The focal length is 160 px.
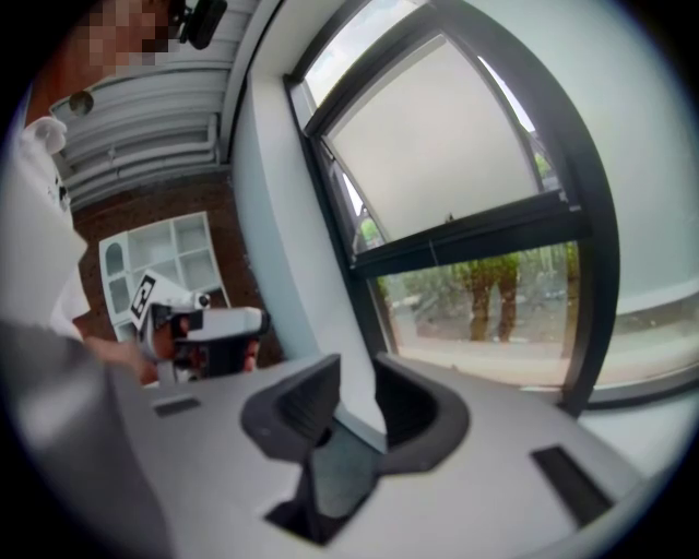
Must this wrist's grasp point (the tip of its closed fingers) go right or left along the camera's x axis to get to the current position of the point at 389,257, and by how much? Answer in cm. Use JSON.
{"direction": "right", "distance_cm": 14.7}

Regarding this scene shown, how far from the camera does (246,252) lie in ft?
5.04

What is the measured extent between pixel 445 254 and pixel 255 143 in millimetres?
1047

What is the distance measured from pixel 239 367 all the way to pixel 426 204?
877 mm

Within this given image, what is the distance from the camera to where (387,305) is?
1011 millimetres

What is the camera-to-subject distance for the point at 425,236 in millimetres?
499

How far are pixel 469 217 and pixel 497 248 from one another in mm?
115

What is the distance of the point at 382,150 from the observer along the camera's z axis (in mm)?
693

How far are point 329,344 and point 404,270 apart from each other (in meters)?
0.47

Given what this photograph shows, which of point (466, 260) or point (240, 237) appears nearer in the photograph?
point (466, 260)

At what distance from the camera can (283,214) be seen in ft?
2.21

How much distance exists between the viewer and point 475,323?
699 millimetres

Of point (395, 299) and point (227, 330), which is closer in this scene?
point (227, 330)

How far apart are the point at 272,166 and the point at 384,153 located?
55.1 centimetres

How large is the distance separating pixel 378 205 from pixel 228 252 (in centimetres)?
149.9

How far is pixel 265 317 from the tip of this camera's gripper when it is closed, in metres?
0.09

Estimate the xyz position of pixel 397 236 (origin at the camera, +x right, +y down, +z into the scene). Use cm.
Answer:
(25.8, -22.6, 93.7)

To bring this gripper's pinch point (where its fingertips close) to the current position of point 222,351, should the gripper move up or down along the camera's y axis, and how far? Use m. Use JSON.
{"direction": "down", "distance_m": 0.027}

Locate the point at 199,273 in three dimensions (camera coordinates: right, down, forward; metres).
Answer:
(-1.275, -0.010, 1.070)

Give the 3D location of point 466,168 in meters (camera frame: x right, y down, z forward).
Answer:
(0.471, -0.440, 0.531)

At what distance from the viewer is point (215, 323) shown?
0.377 ft

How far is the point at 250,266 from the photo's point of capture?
1.54m

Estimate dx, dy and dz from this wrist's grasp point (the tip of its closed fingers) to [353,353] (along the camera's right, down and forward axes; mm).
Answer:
(7, 353, 696)

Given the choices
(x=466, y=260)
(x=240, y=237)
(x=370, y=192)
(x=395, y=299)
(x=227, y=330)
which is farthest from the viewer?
(x=240, y=237)

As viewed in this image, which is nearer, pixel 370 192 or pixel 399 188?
pixel 399 188

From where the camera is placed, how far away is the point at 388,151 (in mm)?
682

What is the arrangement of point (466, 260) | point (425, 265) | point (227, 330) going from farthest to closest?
point (425, 265) > point (466, 260) > point (227, 330)
